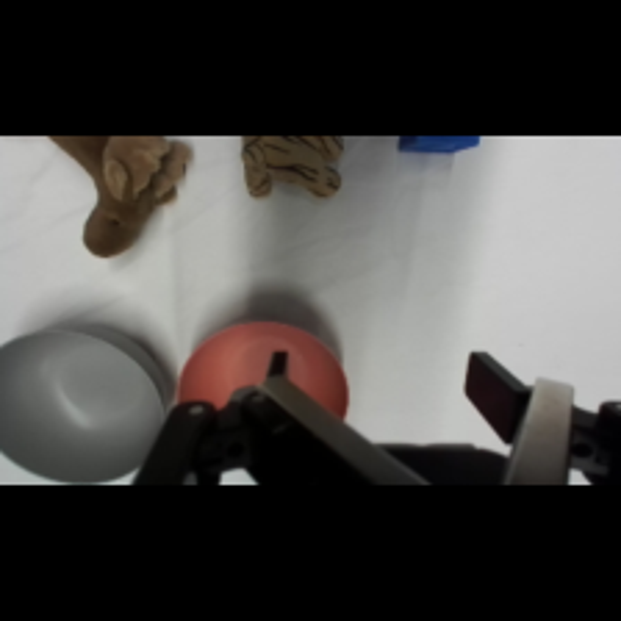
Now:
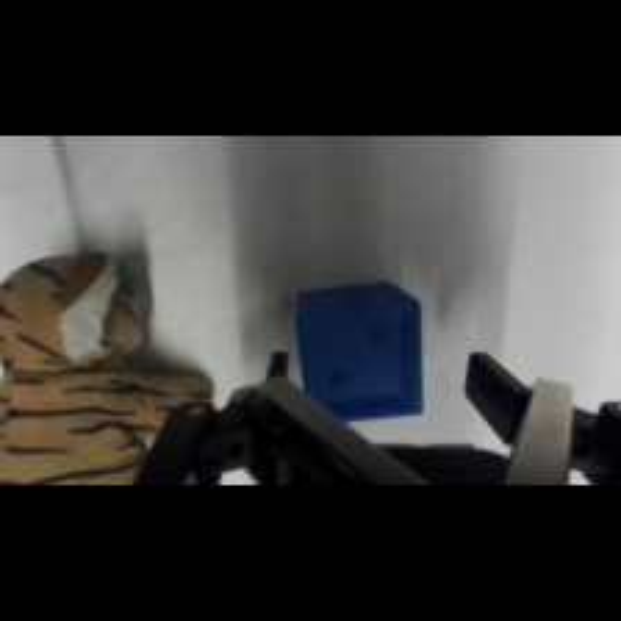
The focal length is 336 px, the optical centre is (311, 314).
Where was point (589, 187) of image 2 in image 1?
out of view
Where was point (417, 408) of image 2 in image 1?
[469, 144]
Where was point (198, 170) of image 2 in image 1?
out of view
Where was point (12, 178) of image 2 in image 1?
out of view
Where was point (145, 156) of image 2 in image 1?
out of view
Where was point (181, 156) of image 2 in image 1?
out of view
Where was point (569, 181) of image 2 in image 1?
out of view
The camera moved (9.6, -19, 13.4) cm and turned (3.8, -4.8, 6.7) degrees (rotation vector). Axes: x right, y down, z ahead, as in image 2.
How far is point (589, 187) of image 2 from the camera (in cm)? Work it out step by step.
Same point in image 1: out of view, so can't triangulate
Depth by eye: about 18.2 cm
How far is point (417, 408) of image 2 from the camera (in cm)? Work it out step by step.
Same point in image 1: (469, 144)
Lens distortion: small
With the camera's turn undone = (469, 144) rotated by (-3.8, 4.8, -6.7) degrees = (479, 146)
Shift in y = 146 - 408 = -262 px
Pixels from centre = 146 - 314 = -168 px
Depth = (focal length * move down - pixels from centre * move ahead) / shift = (336 * (-19) - (-168) * 13.4) / (-262) = (-6384 - (-2251.2)) / (-262) = -4132.8 / (-262) = 15.8 cm
